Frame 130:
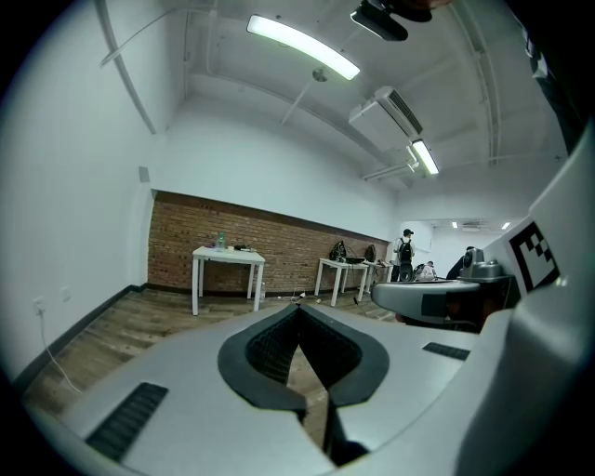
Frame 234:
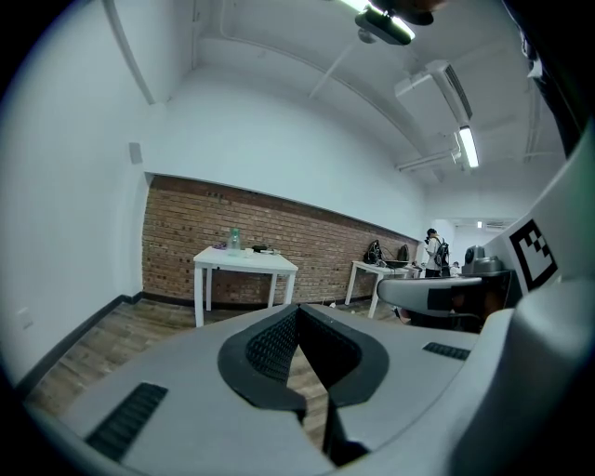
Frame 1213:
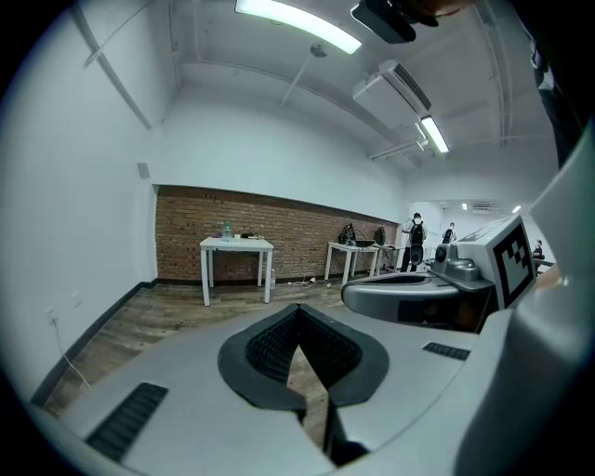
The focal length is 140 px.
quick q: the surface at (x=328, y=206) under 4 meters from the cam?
yes
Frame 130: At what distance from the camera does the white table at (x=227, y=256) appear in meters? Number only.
1.5
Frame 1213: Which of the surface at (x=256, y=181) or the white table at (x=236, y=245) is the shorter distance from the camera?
white table at (x=236, y=245)
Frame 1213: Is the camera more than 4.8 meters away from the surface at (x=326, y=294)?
no
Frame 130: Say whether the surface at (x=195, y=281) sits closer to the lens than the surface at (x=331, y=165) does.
yes
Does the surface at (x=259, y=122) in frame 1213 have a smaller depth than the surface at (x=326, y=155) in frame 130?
yes
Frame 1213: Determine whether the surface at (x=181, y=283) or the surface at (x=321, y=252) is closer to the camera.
surface at (x=181, y=283)
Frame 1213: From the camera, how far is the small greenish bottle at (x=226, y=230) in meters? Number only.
1.5
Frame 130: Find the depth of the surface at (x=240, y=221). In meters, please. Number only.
2.0
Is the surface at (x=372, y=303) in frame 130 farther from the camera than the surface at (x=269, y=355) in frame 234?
yes
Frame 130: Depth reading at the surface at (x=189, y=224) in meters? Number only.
1.7
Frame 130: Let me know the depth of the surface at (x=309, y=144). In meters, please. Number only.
2.3
